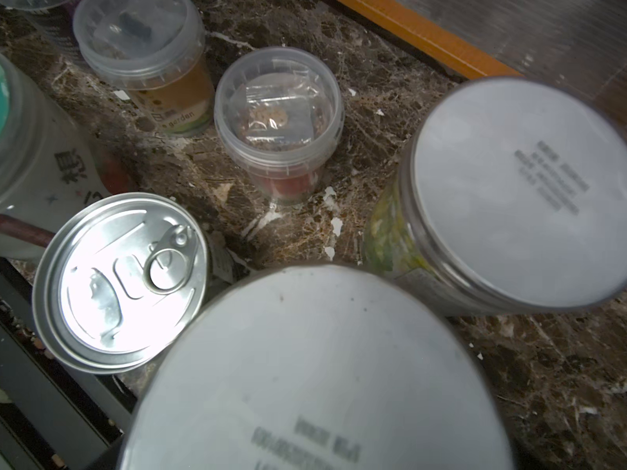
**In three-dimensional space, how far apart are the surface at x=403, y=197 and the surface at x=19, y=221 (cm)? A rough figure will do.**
17 cm

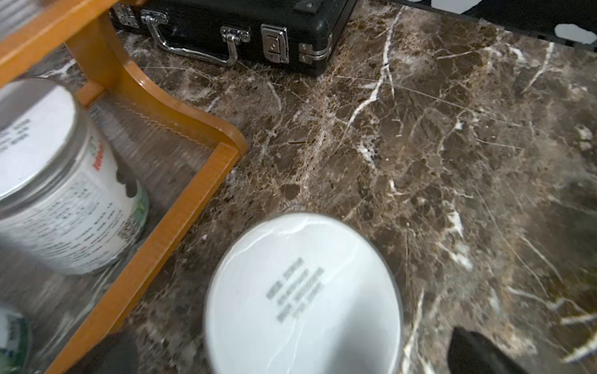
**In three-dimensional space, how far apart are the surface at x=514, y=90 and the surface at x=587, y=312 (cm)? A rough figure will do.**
20 cm

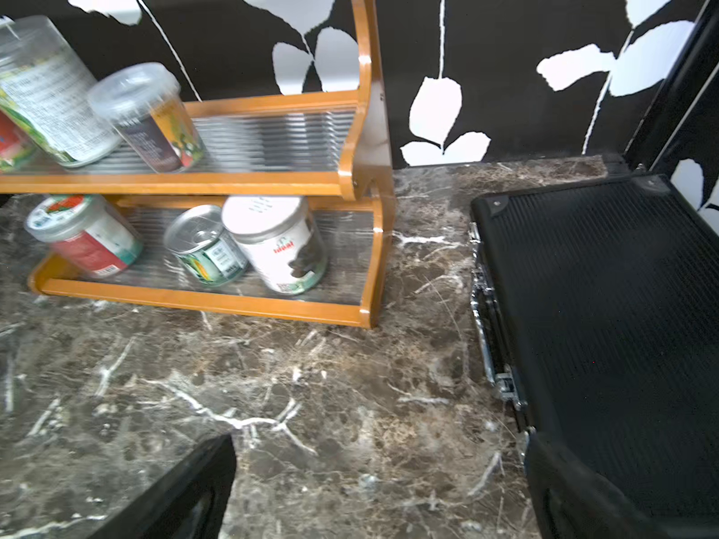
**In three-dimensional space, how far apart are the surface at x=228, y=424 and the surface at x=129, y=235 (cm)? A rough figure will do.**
30 cm

